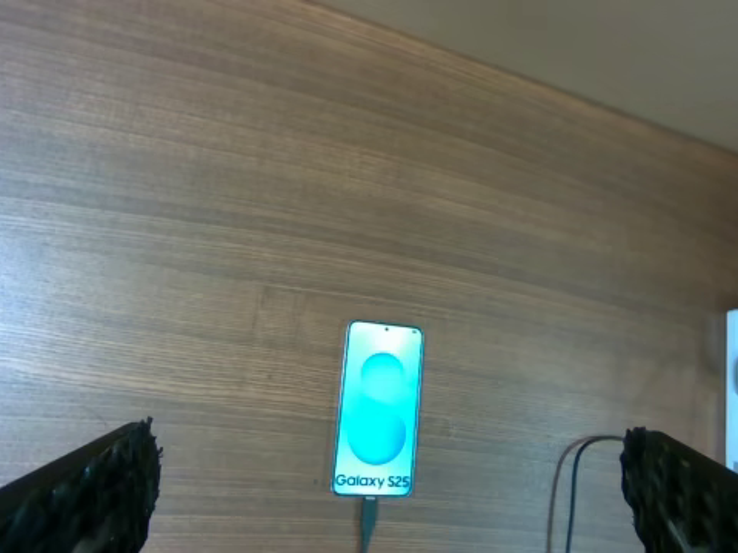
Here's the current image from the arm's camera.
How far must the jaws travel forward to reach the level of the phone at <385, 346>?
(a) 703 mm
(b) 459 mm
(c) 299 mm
c
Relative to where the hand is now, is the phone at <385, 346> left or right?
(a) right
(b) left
b
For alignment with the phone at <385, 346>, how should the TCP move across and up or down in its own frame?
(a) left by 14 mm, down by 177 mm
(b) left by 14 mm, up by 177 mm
a
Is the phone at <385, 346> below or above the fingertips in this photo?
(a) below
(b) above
b
